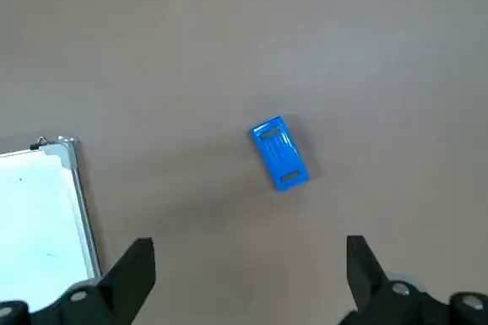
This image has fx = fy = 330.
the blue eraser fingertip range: 337 mm
